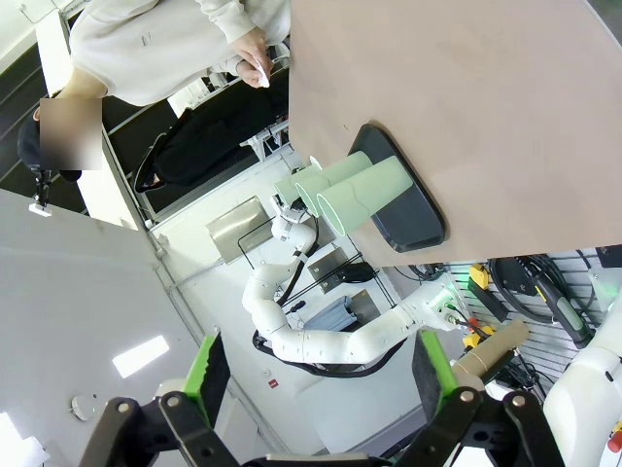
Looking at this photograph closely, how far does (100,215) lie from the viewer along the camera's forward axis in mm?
3501

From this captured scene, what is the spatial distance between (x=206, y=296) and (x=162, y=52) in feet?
13.052

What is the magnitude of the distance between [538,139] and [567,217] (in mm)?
91

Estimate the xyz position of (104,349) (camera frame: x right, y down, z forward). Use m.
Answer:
(-1.492, 0.757, 2.123)

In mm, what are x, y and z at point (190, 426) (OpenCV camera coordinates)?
(-34, 50, 84)

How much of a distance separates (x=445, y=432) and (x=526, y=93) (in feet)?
1.061

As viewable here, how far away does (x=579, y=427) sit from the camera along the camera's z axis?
27.0 cm

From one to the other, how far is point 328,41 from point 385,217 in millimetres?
440

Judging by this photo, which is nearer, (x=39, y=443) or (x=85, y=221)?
(x=39, y=443)

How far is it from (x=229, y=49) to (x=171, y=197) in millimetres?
4092

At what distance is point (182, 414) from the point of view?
86 mm

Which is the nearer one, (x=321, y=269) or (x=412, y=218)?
(x=412, y=218)

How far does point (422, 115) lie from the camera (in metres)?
0.464

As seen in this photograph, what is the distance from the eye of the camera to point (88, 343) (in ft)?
6.528

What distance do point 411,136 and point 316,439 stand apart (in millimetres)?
4494

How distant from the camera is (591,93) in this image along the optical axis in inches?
8.07

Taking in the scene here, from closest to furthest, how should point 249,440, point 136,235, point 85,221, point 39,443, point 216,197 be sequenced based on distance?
point 39,443 < point 85,221 < point 249,440 < point 136,235 < point 216,197

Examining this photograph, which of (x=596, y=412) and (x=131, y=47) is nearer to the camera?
(x=596, y=412)

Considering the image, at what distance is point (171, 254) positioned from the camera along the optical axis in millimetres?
4444

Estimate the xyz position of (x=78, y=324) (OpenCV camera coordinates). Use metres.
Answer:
(-1.606, 0.553, 1.982)

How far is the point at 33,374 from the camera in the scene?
52.28 inches

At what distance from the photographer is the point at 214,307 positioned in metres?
4.364

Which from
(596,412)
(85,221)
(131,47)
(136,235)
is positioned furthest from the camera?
(136,235)
